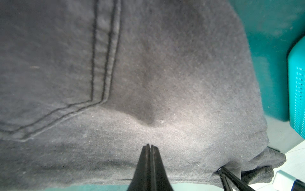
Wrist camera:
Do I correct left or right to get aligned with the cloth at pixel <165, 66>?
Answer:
right
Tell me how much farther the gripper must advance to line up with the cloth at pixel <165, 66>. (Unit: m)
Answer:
0.024
